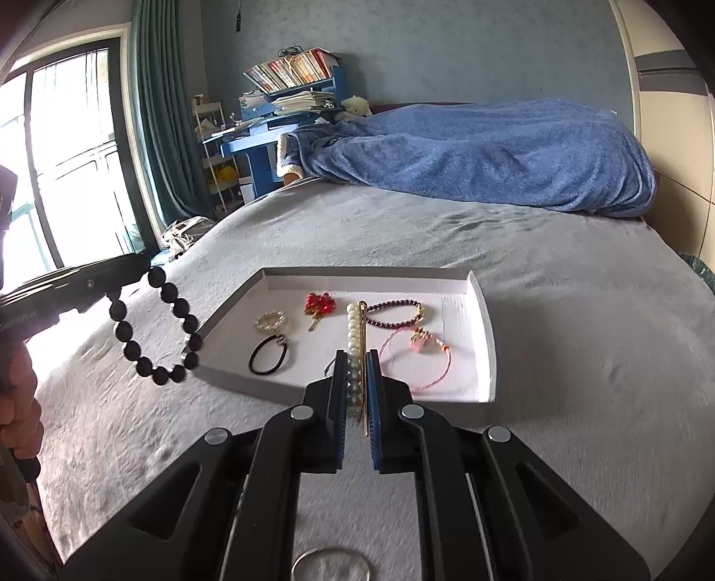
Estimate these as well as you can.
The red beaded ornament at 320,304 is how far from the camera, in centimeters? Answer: 34.4 centimeters
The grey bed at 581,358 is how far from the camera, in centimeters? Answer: 21.4 centimeters
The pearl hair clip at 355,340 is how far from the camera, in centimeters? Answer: 12.6 centimeters
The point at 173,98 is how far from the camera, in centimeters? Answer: 130.2 centimeters
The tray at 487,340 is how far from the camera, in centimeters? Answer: 22.2 centimeters
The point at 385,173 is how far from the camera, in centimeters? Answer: 88.1 centimeters
